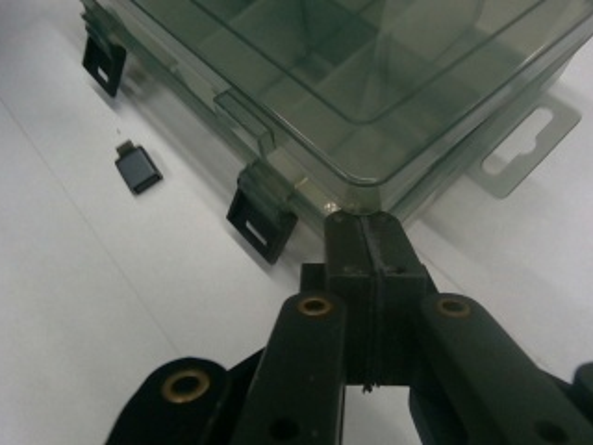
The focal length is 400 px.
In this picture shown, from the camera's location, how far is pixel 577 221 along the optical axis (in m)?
0.147

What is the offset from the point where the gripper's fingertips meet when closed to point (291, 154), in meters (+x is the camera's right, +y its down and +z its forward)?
(-0.017, -0.027, 0.011)

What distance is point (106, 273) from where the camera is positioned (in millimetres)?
173

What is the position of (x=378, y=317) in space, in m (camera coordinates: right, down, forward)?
(0.016, 0.018, 0.077)

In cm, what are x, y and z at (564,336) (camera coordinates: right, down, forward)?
(9.3, 4.0, 13.3)

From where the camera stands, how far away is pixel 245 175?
0.138m

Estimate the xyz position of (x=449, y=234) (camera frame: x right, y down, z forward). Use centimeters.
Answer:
(5.9, 0.5, 15.3)

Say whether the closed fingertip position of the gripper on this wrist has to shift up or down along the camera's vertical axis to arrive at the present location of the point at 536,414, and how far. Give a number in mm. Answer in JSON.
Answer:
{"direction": "down", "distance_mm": 17}

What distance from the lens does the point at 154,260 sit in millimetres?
171

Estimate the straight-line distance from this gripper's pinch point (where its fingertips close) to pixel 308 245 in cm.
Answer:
5.1

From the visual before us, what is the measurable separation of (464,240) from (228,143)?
95mm

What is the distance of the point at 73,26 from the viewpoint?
237mm

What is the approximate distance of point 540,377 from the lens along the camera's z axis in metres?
0.053

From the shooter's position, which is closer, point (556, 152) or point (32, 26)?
point (556, 152)

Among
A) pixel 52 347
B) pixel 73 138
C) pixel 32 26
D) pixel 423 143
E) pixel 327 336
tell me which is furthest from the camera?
pixel 32 26

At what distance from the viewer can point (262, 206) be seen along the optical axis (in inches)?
5.61

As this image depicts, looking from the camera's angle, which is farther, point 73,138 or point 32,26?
point 32,26

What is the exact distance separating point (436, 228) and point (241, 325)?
8.4 centimetres

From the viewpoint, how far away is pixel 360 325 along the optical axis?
7.8cm

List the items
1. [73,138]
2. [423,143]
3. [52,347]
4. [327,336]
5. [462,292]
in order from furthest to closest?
1. [73,138]
2. [52,347]
3. [462,292]
4. [423,143]
5. [327,336]

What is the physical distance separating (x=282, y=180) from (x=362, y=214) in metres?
0.030

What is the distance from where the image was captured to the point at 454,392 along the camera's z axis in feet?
0.182

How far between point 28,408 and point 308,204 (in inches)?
5.29

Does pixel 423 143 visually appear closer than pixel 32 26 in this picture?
Yes

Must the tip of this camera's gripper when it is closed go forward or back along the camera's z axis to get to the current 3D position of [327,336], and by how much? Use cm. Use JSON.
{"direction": "back", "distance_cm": 4.8}

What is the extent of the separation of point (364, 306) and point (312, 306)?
1.1 cm

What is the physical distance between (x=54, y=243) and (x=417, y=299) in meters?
0.168
